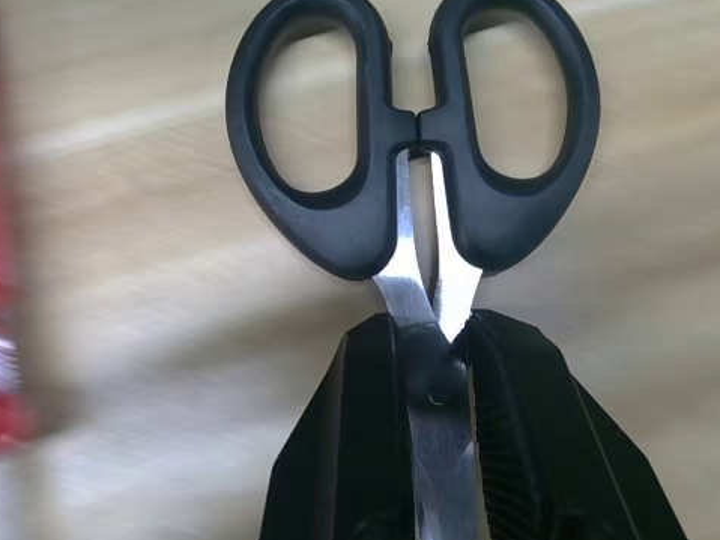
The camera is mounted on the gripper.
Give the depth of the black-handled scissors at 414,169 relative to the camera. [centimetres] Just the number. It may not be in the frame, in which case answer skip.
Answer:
10.8
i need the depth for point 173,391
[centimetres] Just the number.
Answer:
10.8
